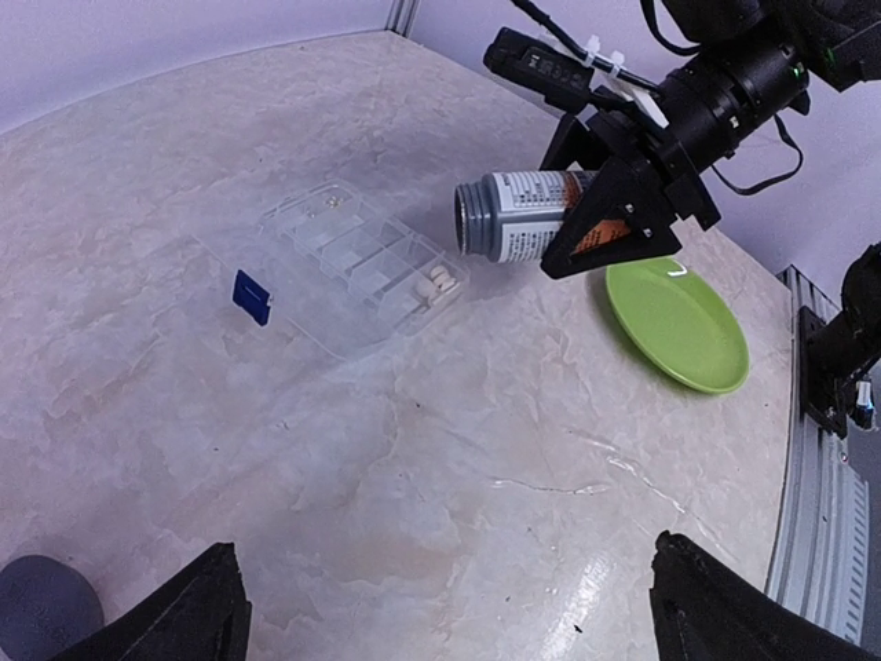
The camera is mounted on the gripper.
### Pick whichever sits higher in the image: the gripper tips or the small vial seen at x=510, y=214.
The small vial seen at x=510, y=214 is higher in the image.

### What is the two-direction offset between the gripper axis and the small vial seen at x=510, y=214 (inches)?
It's 1.4 in to the right and 1.2 in up.

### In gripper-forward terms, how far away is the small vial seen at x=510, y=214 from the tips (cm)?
19.3 cm along the approach axis.

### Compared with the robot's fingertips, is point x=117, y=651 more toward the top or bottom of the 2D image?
Point x=117, y=651 is closer to the bottom edge than the robot's fingertips.

